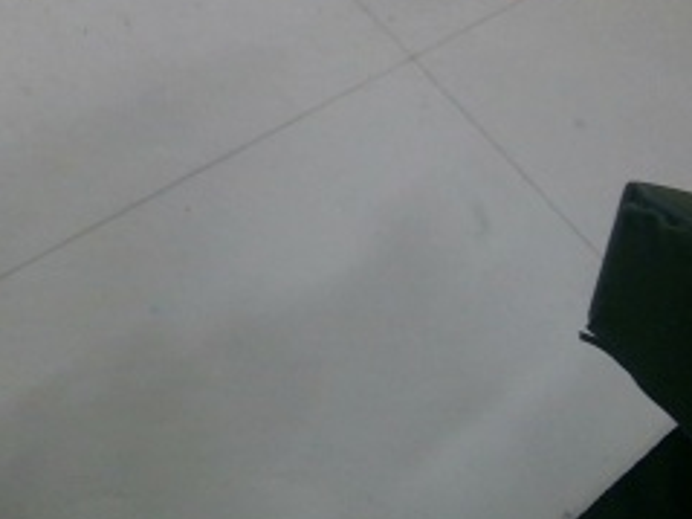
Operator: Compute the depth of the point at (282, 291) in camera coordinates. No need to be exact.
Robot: 0.13 m
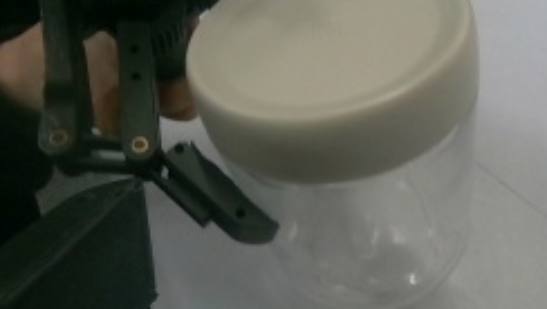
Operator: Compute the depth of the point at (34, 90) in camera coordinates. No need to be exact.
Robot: 0.25 m
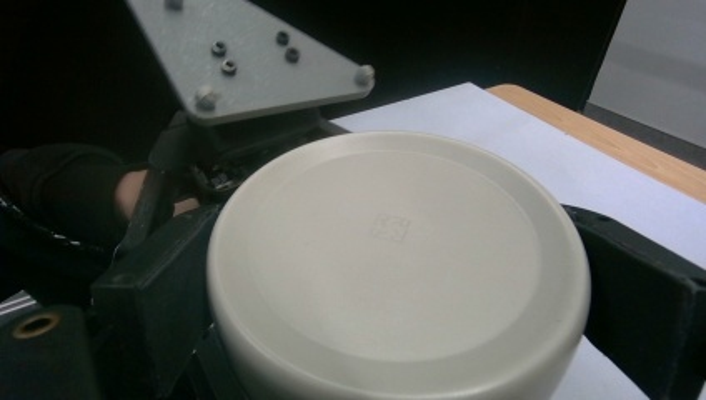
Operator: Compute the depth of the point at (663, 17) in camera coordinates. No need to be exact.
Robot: 1.35 m
